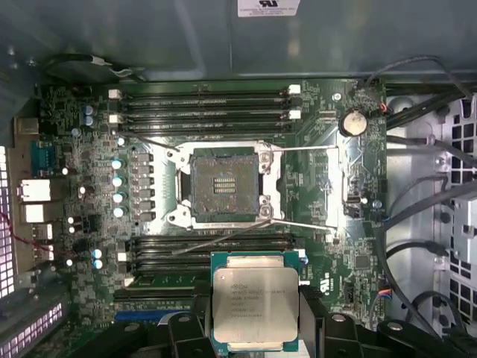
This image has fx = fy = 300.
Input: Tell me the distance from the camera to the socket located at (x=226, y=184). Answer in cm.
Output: 25.9cm
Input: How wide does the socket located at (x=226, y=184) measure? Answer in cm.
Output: 8.7cm
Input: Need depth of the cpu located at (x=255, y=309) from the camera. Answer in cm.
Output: 14.3cm
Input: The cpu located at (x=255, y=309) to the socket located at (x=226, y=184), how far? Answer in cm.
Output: 13.2cm
